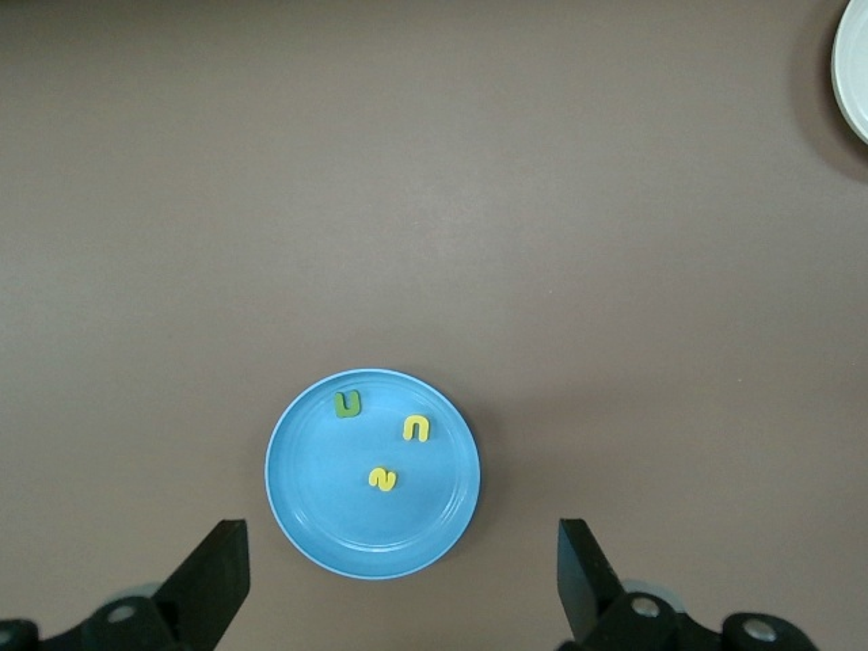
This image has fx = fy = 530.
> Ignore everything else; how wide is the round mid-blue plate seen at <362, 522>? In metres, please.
0.197 m
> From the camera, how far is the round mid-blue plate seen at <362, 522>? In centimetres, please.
49.9 cm
